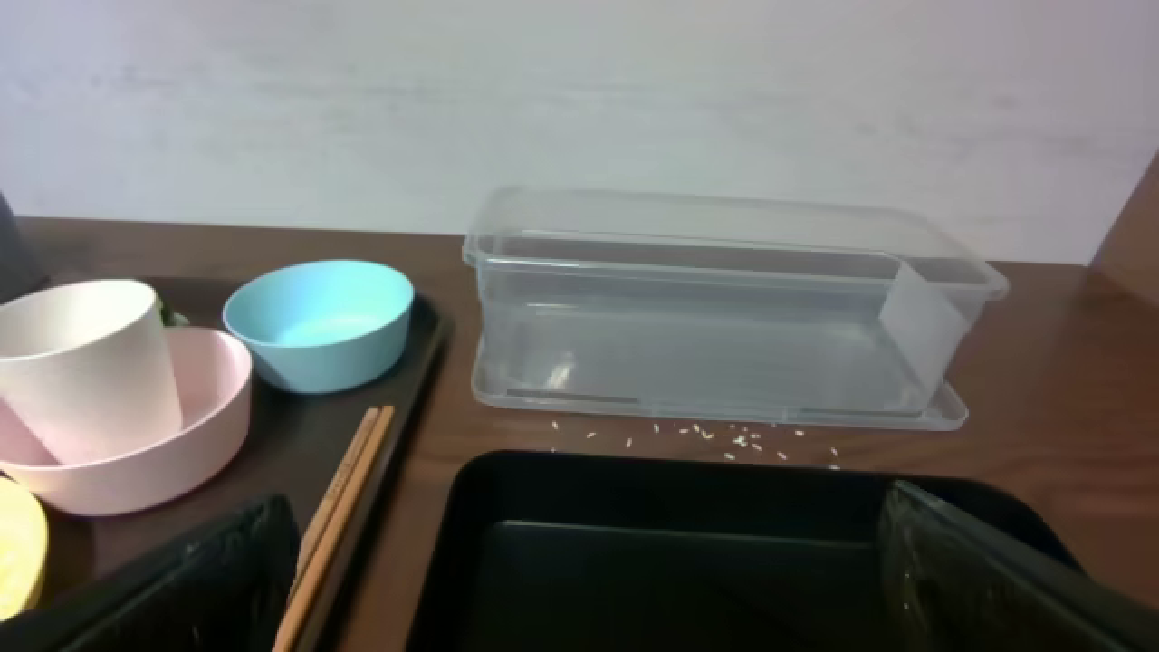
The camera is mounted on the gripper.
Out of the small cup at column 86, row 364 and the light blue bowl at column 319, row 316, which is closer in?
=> the small cup
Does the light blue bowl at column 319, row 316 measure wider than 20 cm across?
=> no
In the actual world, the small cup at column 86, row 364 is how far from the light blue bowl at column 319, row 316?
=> 17.6 cm
